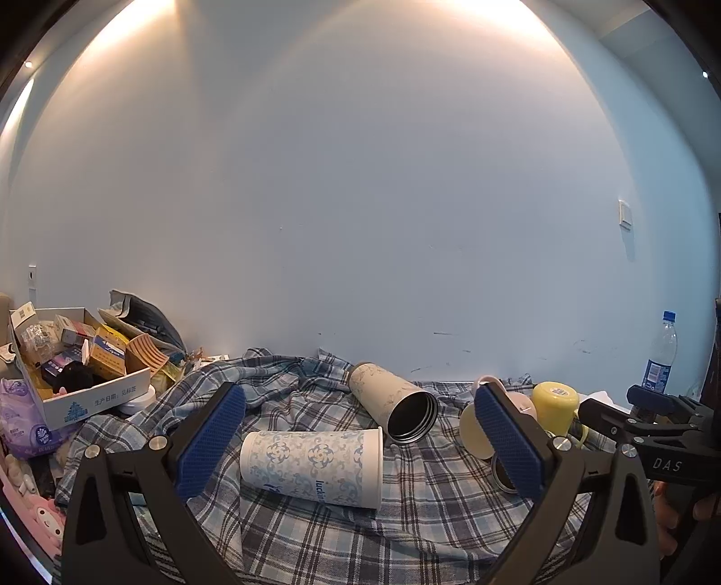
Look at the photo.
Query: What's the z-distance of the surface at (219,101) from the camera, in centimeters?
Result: 46.8 cm
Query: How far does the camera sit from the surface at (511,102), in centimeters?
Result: 52.5 cm
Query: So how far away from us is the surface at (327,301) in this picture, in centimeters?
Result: 55.8 cm
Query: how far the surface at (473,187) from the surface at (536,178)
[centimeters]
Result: 20.9 cm
